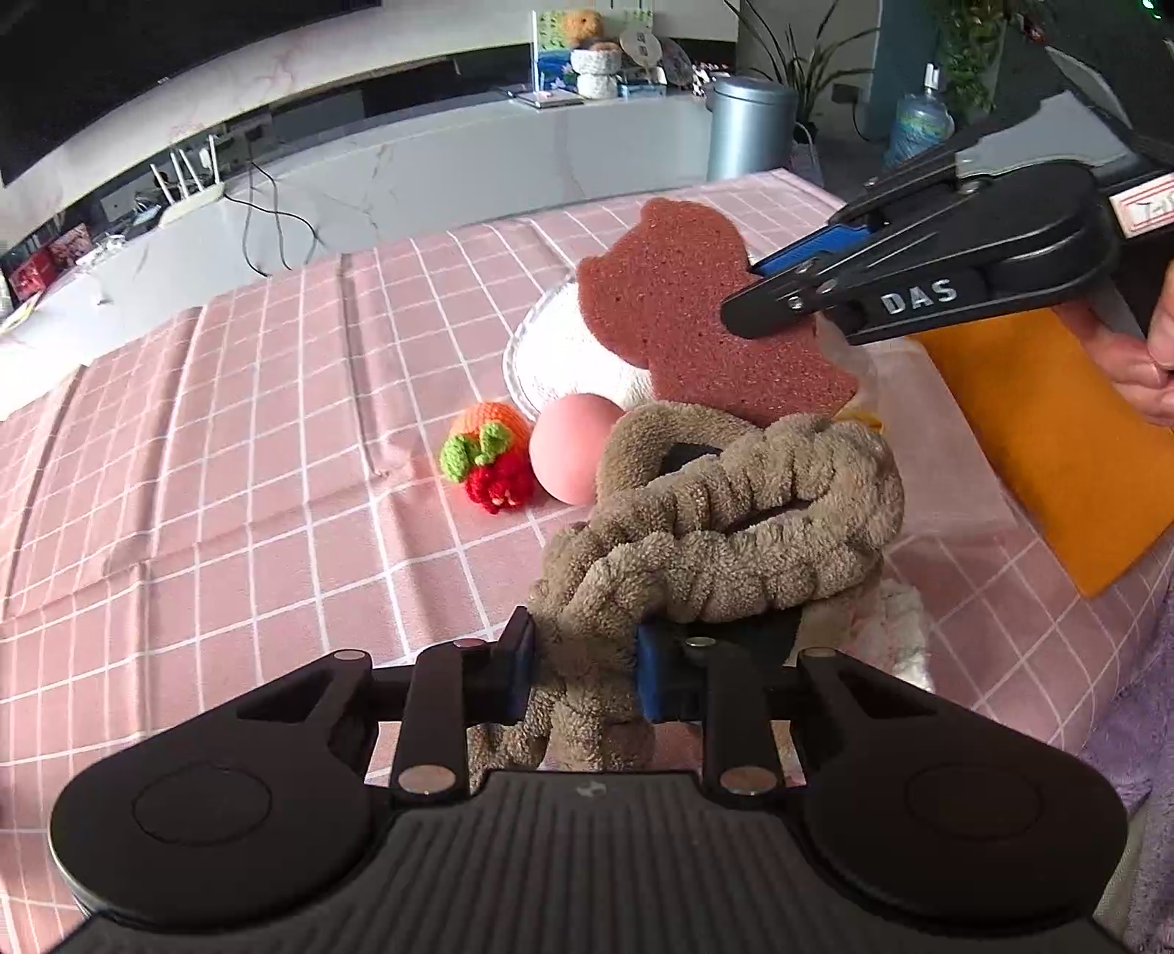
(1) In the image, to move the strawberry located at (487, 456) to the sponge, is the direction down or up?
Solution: Up
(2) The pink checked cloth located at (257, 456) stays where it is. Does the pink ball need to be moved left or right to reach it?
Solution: Left
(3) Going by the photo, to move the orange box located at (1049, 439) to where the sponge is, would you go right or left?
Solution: Left
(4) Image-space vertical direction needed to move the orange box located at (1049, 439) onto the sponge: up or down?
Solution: Up
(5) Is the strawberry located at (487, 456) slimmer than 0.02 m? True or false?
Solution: False
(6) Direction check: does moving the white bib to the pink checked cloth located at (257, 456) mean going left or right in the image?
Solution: Left
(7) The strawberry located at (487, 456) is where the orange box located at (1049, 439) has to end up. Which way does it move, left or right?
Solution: Left
